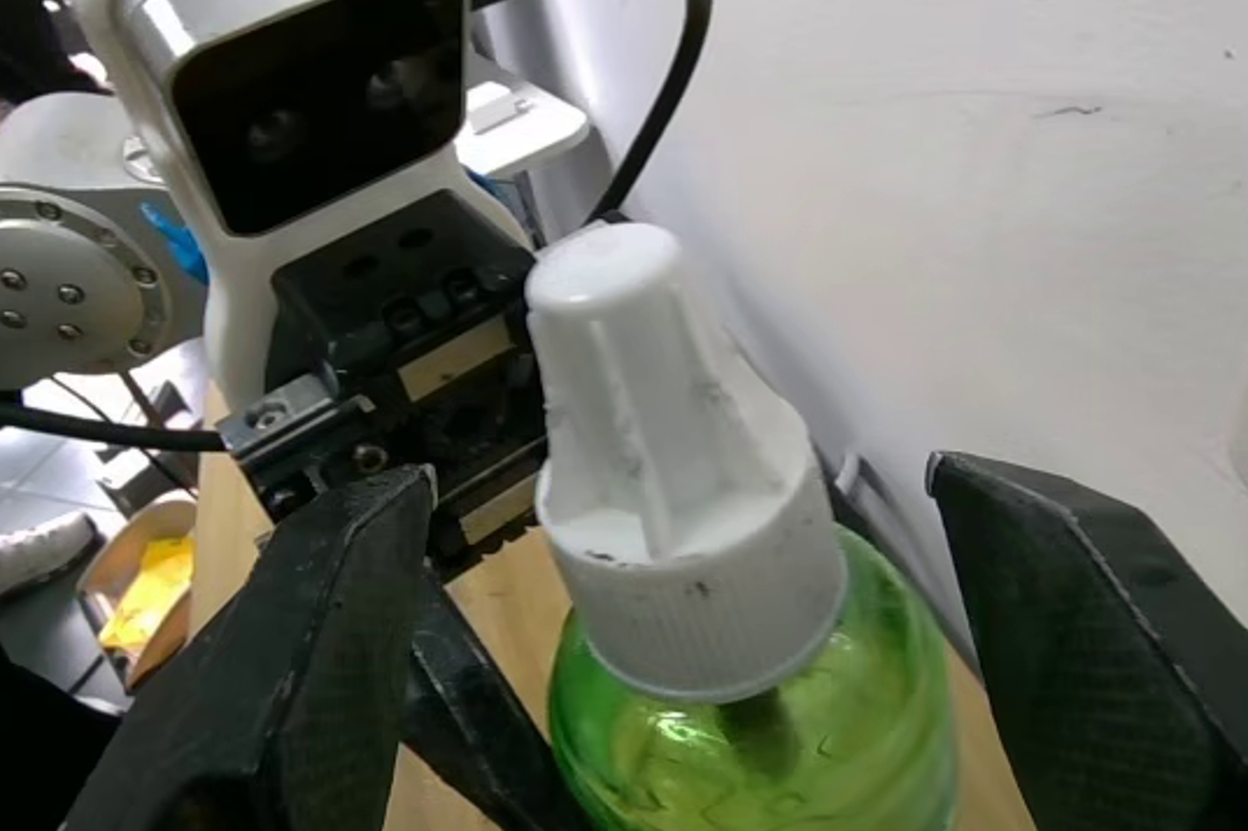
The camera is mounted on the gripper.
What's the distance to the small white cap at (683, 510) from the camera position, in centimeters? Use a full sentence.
The z-distance from the camera to the small white cap at (683, 510) is 8.4 cm.
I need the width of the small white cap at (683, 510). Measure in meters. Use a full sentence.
Side to side, the width of the small white cap at (683, 510) is about 0.029 m.
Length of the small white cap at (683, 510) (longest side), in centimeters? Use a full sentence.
The maximum extent of the small white cap at (683, 510) is roughly 5.0 cm.
